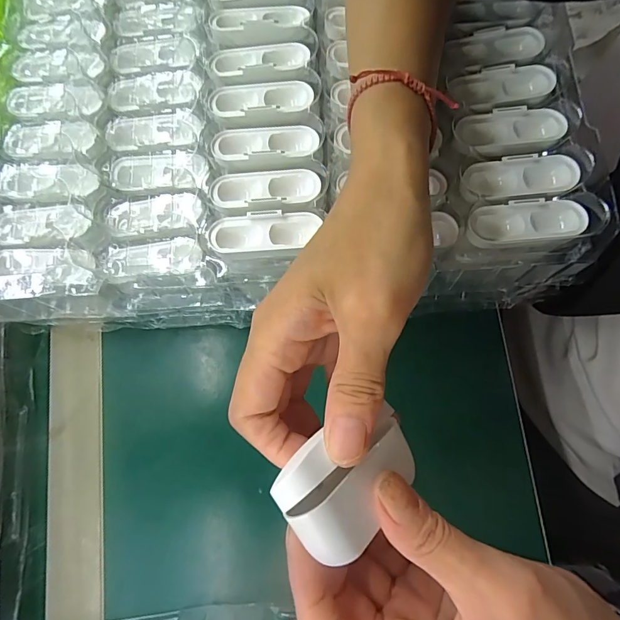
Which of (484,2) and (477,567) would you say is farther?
(484,2)

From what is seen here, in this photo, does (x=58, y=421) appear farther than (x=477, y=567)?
Yes

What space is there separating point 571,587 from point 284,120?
274mm

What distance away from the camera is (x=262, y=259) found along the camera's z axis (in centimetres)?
22.9

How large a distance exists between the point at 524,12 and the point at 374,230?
0.801ft

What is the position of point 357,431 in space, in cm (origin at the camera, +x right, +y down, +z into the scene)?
(1.7, 4.4, 14.4)

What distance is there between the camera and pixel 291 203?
9.44 inches

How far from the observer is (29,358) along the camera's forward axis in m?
0.311

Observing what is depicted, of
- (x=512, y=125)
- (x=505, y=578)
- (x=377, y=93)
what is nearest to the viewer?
(x=505, y=578)

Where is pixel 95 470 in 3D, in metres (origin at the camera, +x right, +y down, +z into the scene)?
(-0.158, 0.118, 0.290)

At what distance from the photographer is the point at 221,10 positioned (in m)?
0.282

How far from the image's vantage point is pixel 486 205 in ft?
0.800

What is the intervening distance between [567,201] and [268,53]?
0.693ft

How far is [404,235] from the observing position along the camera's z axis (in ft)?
0.486

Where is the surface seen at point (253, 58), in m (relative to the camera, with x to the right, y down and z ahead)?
(-0.038, -0.169, 0.275)

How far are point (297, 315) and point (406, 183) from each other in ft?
0.222

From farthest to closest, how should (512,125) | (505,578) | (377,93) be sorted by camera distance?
(512,125)
(377,93)
(505,578)

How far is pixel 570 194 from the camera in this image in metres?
0.235

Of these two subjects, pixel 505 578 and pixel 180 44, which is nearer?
pixel 505 578

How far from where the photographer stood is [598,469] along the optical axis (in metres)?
0.356

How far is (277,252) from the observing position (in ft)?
0.749

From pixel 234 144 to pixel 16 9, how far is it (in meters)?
0.213

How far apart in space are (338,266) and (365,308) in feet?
0.065
